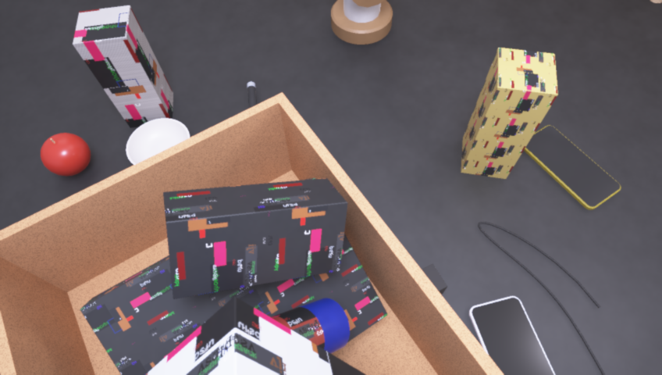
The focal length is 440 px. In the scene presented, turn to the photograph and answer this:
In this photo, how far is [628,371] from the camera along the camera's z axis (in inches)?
22.03

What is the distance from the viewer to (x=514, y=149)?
638mm

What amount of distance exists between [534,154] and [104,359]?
710mm

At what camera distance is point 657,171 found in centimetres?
70.6

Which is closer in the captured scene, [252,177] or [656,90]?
[252,177]

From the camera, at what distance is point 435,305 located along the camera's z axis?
0.439 metres

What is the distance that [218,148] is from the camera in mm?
580

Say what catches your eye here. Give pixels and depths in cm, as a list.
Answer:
- box [253,234]: 42.3 cm

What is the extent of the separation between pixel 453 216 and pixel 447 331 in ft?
0.863

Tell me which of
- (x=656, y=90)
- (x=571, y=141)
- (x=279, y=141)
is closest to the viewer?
(x=279, y=141)

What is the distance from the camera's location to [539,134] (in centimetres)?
73.8

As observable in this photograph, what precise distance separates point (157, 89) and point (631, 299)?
78.1 centimetres

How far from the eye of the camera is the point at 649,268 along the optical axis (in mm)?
626

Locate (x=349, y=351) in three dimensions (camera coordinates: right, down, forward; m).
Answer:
(0.024, 0.217, 0.578)

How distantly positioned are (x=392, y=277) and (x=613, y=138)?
1.637ft

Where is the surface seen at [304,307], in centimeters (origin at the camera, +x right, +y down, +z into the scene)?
(-2.9, 13.2, 48.0)

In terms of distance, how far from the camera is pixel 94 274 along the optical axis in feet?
2.080

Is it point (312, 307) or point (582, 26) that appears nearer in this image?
point (312, 307)
